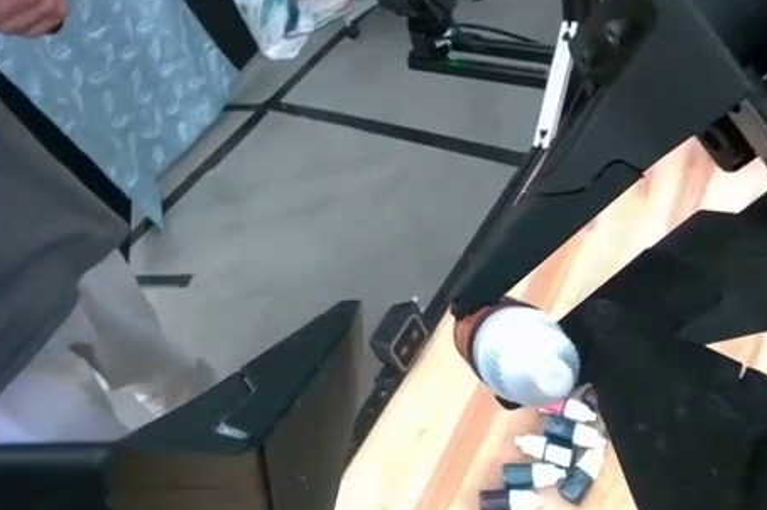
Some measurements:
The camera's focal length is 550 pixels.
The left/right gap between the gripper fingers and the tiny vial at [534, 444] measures 7.2 cm to the right.
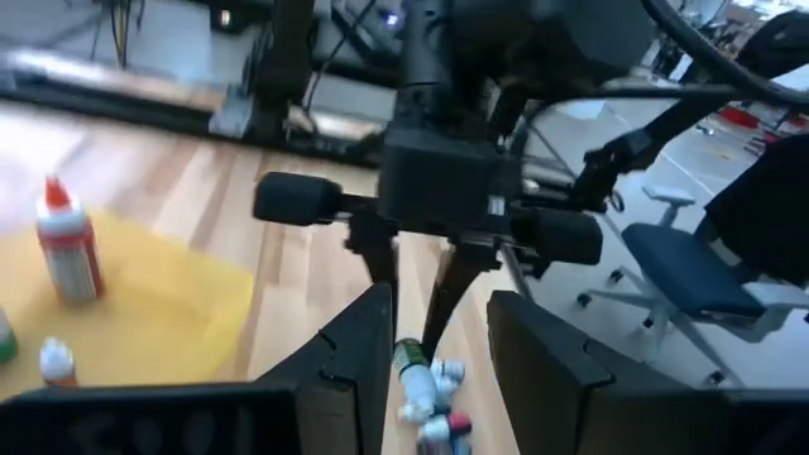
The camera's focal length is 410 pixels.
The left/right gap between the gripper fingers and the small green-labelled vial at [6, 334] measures 30.7 cm to the left.
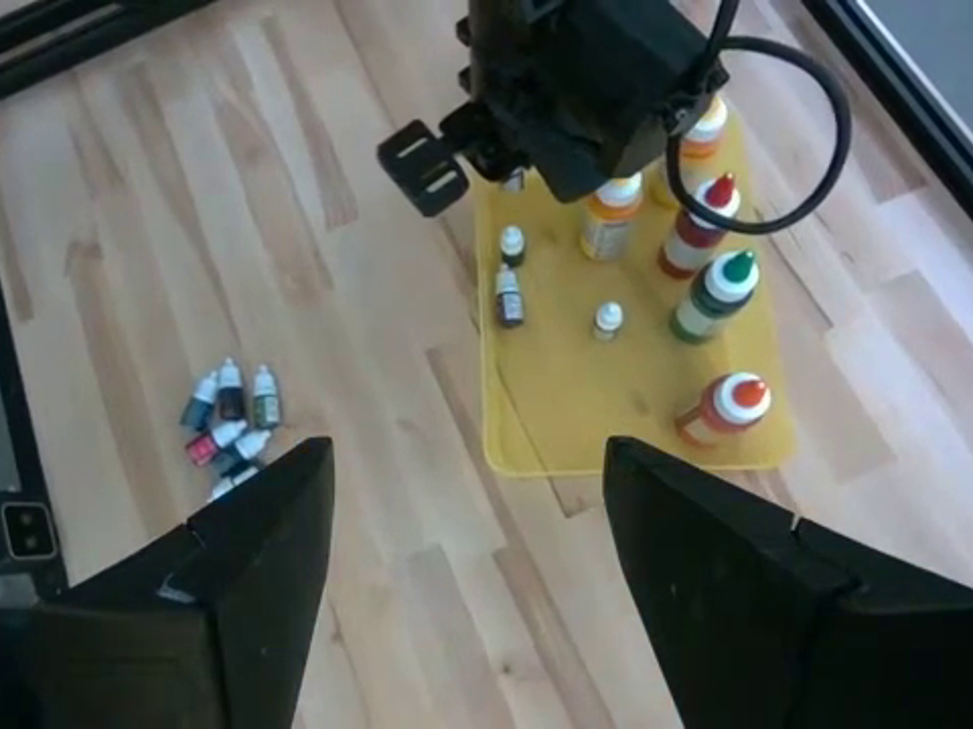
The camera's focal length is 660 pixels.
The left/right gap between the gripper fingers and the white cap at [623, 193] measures 11.9 cm to the right.
